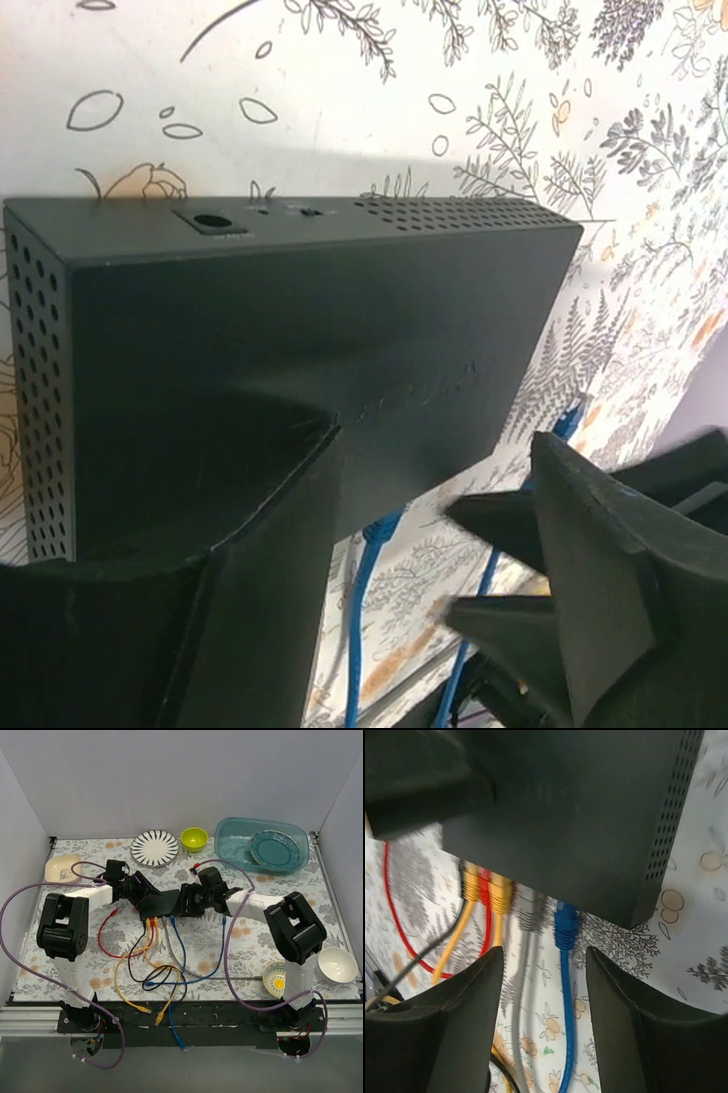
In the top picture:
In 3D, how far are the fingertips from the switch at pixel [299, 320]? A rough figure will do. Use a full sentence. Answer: Measured at the fingertips, my distance to the switch at pixel [299, 320] is 5cm.
